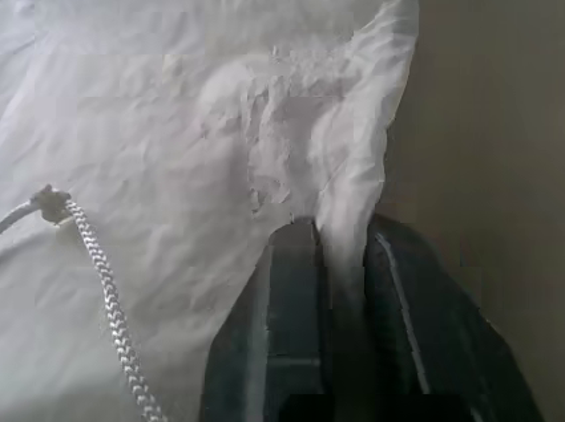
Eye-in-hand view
Q: Is the spot at pixel 146,63 further back in the scene than the spot at pixel 323,280? Reply YES or NO.
A: YES
Q: camera to the spot at pixel 61,232 distance pls
A: approx. 4.5 inches
Q: Less than 10 inches between the lens and the spot at pixel 25,48? Reply YES or NO.
A: YES
Q: how about the spot at pixel 469,308, is it farther than 1.4 inches from the camera
Reply YES or NO.
A: YES
Q: need distance the spot at pixel 61,232 to the spot at pixel 323,280
A: approx. 2.7 inches
